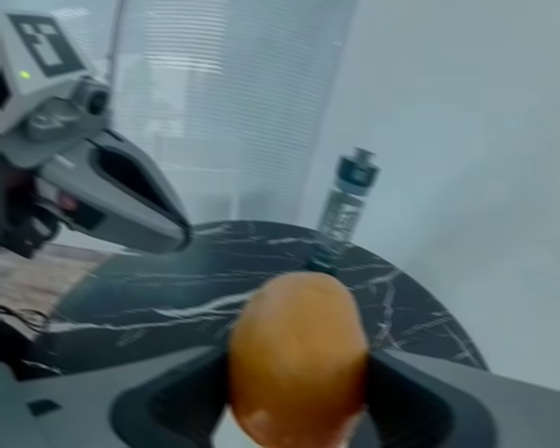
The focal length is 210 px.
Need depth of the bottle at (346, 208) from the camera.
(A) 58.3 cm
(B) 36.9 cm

(B)

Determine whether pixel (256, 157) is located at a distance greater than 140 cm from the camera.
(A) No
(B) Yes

(A)

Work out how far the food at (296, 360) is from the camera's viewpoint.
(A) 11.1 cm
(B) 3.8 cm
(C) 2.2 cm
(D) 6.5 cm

(D)

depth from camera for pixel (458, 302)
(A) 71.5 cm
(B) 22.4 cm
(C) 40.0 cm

(C)

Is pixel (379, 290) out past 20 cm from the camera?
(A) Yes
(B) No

(A)

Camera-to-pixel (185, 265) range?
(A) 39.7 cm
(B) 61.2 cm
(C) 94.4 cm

(A)

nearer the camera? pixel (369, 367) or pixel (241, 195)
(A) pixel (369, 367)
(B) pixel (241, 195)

(A)

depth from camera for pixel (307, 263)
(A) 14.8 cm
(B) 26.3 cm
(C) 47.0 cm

(C)

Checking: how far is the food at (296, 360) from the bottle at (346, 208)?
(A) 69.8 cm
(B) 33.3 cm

(B)

